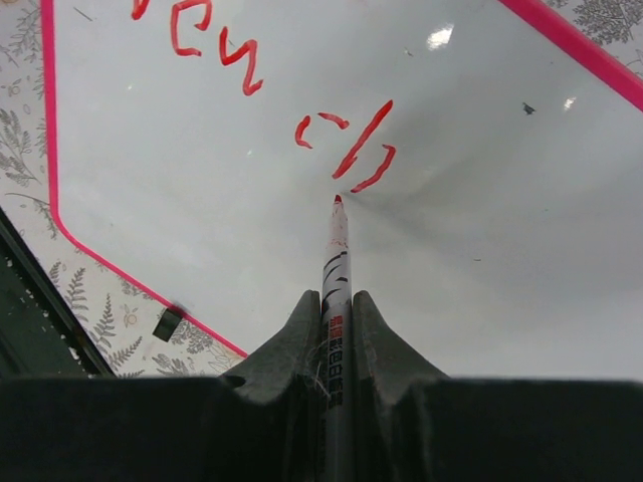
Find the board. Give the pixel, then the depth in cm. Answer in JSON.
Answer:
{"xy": [512, 251], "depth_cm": 18.2}

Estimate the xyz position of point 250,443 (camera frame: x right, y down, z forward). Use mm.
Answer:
(-6, 16, 35)

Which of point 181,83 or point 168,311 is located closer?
point 181,83

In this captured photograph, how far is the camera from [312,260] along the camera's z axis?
0.23 metres

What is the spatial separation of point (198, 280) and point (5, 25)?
0.848 feet

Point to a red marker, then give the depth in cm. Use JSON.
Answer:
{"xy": [336, 266], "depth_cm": 14.7}

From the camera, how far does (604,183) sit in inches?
5.89

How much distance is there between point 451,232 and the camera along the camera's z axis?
18.9 centimetres

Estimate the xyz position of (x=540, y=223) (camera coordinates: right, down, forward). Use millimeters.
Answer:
(87, -7, 169)

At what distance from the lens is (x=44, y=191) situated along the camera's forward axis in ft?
1.16

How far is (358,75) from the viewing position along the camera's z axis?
16.2cm

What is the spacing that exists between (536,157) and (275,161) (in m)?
0.11

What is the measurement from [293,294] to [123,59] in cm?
14.7

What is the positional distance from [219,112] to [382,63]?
7.9 centimetres

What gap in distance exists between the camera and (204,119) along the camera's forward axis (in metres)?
0.20

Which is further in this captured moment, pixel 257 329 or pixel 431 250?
pixel 257 329

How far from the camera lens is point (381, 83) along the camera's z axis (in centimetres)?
16.1

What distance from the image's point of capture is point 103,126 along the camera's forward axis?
9.01 inches

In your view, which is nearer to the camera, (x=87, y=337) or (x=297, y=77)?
(x=297, y=77)
